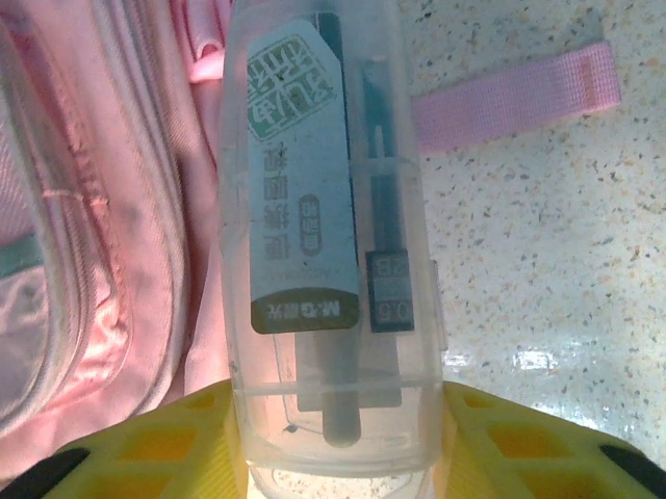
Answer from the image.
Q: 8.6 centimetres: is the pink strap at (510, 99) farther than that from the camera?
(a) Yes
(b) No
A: (a)
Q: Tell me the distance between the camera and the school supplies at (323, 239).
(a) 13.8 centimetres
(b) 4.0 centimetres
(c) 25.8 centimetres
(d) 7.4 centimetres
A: (d)
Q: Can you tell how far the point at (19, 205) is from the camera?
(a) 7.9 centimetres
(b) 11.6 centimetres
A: (b)
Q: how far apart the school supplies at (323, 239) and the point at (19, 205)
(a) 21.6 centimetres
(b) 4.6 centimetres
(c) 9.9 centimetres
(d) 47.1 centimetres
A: (c)
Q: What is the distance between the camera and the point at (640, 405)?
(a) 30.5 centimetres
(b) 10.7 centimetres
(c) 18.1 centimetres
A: (c)
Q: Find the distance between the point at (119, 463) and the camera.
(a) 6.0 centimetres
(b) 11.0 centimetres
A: (a)
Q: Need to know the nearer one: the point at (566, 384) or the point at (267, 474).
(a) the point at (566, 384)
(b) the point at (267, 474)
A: (b)
